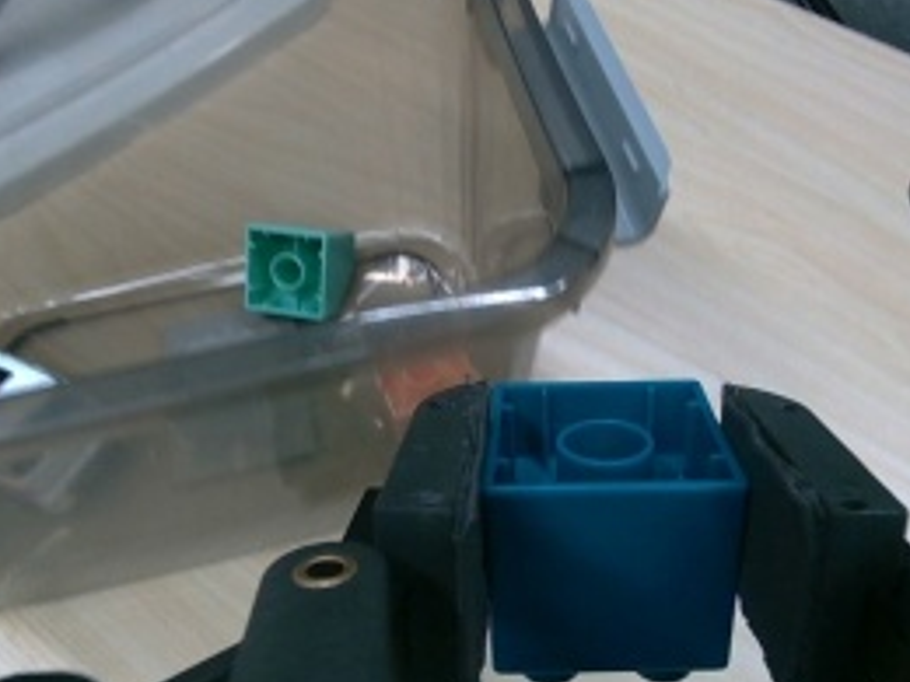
**Set the gripper width for the green block seen at x=299, y=260: how wide is it?
A: 39 millimetres
B: 73 millimetres**
A: 39 millimetres

